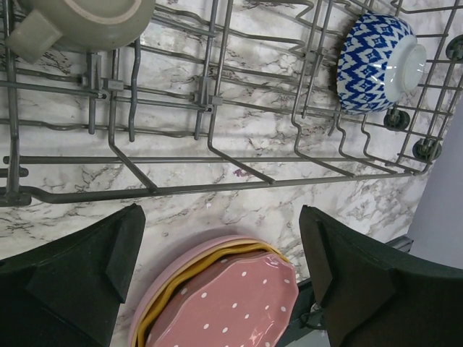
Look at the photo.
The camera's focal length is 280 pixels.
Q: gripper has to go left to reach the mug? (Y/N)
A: Y
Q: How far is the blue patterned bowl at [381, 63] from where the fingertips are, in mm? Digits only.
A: 254
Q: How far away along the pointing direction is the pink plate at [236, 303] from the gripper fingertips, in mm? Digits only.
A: 10
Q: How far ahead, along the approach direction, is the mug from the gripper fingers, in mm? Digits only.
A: 55
